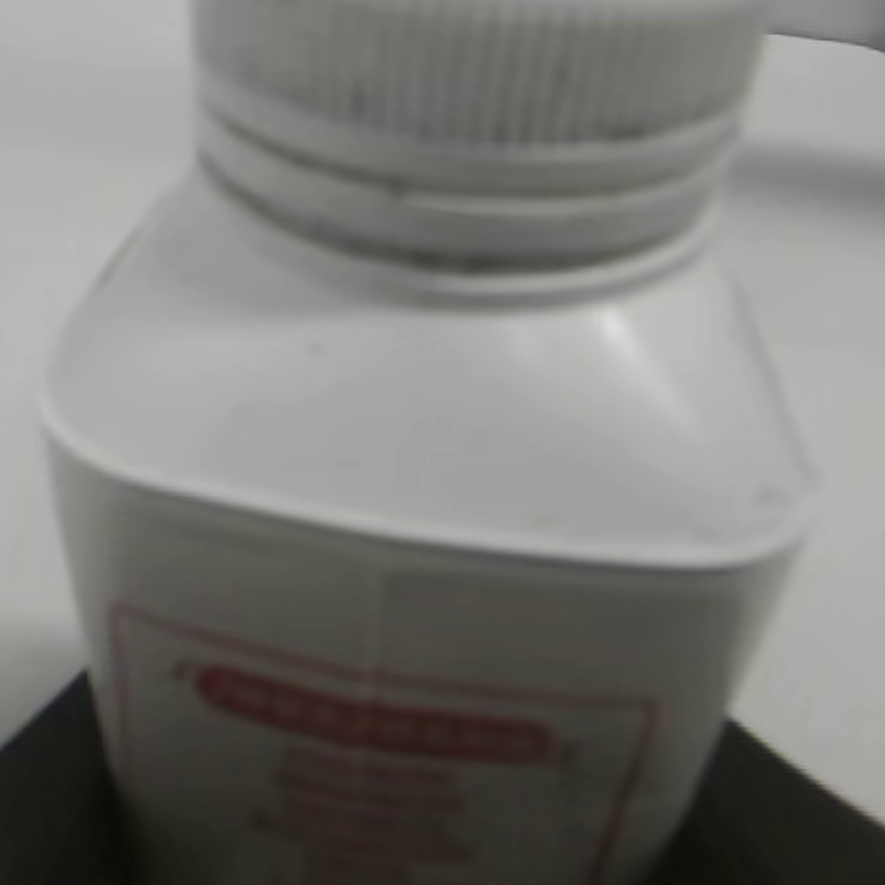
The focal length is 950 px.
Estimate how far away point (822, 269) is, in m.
0.299
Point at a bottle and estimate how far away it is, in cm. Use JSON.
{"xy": [433, 478], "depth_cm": 19.4}
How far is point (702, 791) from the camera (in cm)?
7.7
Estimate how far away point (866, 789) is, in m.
0.151
